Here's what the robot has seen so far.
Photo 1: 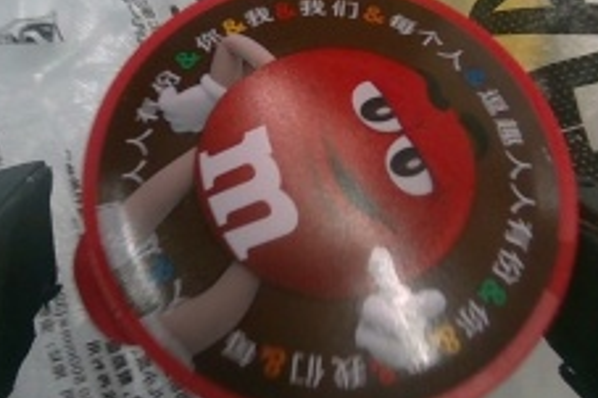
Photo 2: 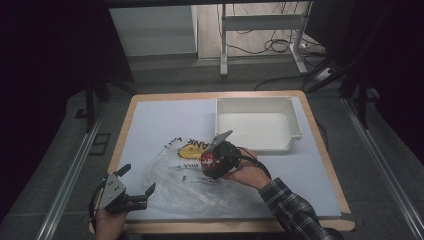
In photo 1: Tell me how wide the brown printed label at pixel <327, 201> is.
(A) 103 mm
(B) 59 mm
(B) 59 mm

